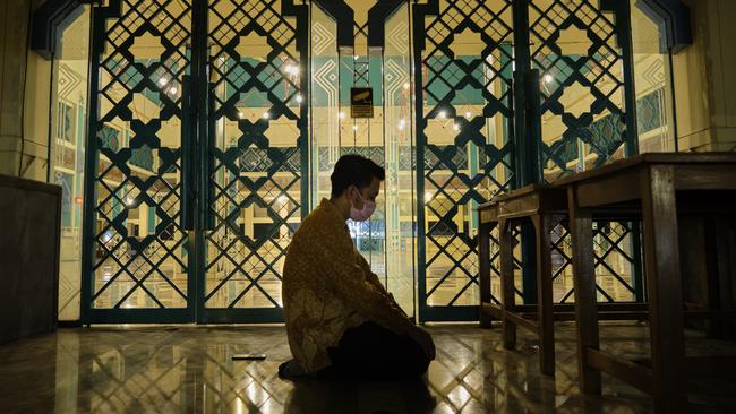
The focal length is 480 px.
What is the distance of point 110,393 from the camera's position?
2.22 m

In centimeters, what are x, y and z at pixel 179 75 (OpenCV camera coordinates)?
(-169, -118, 428)

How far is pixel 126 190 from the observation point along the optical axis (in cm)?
422

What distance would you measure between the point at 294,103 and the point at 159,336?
2213mm

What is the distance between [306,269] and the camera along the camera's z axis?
2.29 m

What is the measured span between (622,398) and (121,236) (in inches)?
155

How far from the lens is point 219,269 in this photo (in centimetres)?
420

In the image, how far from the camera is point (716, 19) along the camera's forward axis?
13.5 ft

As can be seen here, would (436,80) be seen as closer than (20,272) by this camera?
No

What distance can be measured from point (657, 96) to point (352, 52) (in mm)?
2832

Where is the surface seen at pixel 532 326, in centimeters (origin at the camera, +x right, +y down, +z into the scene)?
(89, 64, 258)

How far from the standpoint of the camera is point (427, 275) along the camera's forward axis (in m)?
4.21

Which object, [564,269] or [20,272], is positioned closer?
[20,272]

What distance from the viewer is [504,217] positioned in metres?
3.05

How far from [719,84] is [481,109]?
2010 mm

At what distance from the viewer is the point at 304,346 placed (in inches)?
91.4

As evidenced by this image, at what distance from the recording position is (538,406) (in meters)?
1.98

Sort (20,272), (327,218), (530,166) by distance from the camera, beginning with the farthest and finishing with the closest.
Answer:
(530,166)
(20,272)
(327,218)

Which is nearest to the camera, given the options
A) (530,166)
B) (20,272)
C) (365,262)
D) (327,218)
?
(327,218)

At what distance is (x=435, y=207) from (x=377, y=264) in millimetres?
729

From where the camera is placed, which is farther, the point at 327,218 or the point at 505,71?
the point at 505,71

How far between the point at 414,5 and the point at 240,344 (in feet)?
10.6

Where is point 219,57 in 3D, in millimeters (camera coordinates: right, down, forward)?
(-1347, -1357, 4324)
